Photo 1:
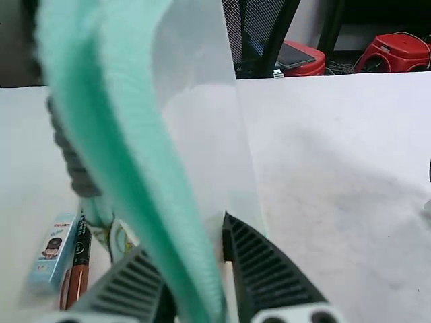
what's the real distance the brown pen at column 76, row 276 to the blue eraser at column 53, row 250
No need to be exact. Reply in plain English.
A string stretched from the brown pen at column 76, row 276 to the blue eraser at column 53, row 250 would measure 3cm.

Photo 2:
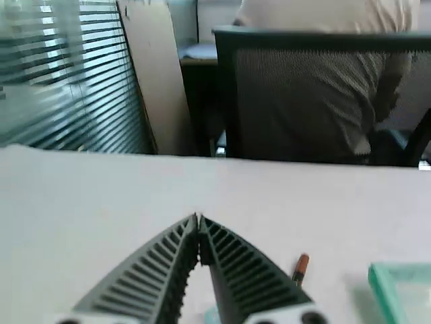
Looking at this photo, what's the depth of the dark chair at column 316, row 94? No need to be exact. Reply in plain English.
The dark chair at column 316, row 94 sits 60cm from the camera.

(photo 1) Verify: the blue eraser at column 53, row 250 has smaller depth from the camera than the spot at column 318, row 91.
yes

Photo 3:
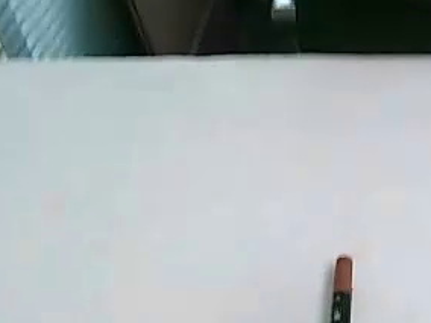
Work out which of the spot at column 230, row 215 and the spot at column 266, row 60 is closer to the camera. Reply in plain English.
When the spot at column 230, row 215 and the spot at column 266, row 60 are compared by distance to the camera, the closer is the spot at column 230, row 215.

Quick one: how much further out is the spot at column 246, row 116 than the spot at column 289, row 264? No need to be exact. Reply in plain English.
The additional distance from the camera to the spot at column 246, row 116, beyond the spot at column 289, row 264, is 10cm.

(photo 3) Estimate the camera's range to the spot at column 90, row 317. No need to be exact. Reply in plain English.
In camera coordinates, the spot at column 90, row 317 has a depth of 36cm.

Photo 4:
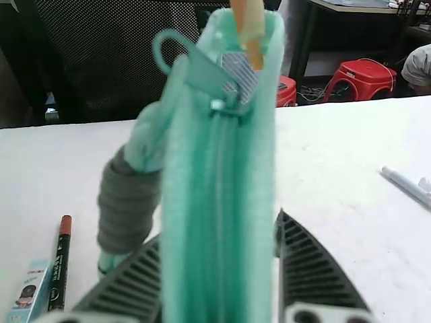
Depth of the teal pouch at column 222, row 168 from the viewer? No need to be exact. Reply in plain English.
From the lens, the teal pouch at column 222, row 168 is about 12cm away.

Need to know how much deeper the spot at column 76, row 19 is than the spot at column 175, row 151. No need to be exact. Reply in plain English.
Relative to the camera, the spot at column 76, row 19 is deeper than the spot at column 175, row 151 by 40cm.

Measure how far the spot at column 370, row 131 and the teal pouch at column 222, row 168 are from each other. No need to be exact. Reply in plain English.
The Euclidean distance from the spot at column 370, row 131 to the teal pouch at column 222, row 168 measures 46cm.

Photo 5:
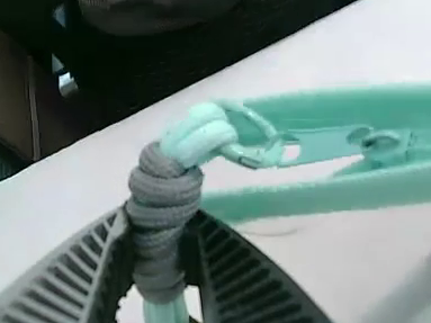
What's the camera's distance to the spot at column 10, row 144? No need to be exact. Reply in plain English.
The z-distance from the camera to the spot at column 10, row 144 is 115cm.

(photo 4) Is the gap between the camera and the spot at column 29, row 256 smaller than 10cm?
no

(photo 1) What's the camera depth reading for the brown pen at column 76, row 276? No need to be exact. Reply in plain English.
The depth of the brown pen at column 76, row 276 is 21cm.

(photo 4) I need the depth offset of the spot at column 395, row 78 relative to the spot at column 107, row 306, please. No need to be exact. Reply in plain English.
The depth gap between the spot at column 107, row 306 and the farther spot at column 395, row 78 is 157cm.

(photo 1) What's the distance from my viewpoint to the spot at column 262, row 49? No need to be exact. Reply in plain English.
The distance between the lens and the spot at column 262, row 49 is 70cm.

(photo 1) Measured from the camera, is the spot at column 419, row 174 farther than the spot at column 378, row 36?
no

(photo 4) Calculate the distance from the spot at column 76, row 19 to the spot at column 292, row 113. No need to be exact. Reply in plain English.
The actual distance between the spot at column 76, row 19 and the spot at column 292, row 113 is close to 40cm.

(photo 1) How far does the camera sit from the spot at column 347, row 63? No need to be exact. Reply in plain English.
Looking through the camera, the spot at column 347, row 63 is about 190cm away.

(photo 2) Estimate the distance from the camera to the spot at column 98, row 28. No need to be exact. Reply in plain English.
The spot at column 98, row 28 sits 88cm from the camera.

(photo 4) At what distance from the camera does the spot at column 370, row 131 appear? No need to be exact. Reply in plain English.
The distance from the camera to the spot at column 370, row 131 is 50cm.

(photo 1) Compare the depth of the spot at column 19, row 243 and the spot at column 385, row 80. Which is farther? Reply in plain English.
In terms of distance to the camera, between the spot at column 19, row 243 and the spot at column 385, row 80 the larger belongs to the spot at column 385, row 80.

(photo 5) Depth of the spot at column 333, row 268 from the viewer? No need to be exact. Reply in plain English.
The distance from the camera to the spot at column 333, row 268 is 34cm.

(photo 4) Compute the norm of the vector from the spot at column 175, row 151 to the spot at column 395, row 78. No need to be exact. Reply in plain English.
A straight line from the spot at column 175, row 151 to the spot at column 395, row 78 would be 191cm long.

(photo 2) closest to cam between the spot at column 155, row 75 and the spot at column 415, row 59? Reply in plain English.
Of the spot at column 155, row 75 and the spot at column 415, row 59, the lower depth value goes to the spot at column 415, row 59.

